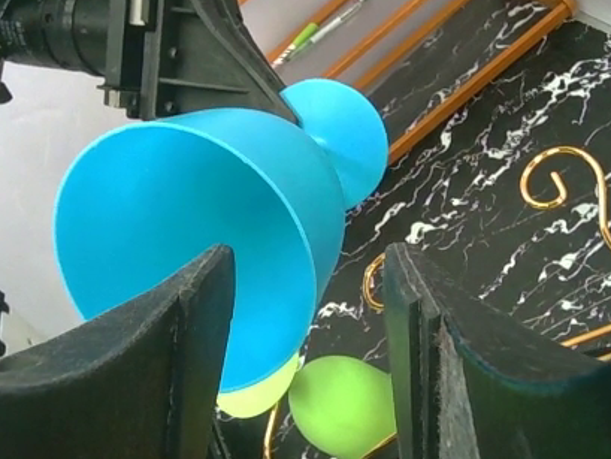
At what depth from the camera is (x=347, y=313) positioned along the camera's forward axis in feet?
2.41

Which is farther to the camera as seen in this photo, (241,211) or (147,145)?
(241,211)

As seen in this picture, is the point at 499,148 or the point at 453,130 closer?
the point at 499,148

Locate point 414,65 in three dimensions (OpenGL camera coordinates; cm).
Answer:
(16.6, 25.0, -87.1)

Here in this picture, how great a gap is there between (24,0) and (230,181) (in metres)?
0.21

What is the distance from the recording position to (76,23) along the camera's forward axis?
332 mm

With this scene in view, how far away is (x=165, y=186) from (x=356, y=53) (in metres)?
0.56

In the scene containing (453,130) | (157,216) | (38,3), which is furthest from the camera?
(453,130)

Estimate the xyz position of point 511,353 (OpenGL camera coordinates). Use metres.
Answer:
(0.027, -0.016, -0.076)

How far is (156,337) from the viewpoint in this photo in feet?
0.30

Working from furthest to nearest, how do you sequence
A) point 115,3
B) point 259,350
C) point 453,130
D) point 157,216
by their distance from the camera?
point 453,130 → point 115,3 → point 157,216 → point 259,350

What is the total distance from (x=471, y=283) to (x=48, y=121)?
0.57m

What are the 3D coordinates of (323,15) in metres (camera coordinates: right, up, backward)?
(0.025, 0.296, -0.795)

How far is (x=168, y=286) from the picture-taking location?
0.12 metres

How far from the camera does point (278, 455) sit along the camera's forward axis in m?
0.70

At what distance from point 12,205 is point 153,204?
71.6 cm

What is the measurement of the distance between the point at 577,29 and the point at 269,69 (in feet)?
1.90

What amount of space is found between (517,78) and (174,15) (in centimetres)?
56.4

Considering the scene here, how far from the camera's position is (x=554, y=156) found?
664mm

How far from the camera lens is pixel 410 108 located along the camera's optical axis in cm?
83.3

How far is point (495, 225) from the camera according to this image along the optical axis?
0.67 m

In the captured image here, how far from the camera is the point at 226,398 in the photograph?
0.41 meters

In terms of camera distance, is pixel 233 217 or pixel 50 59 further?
pixel 50 59
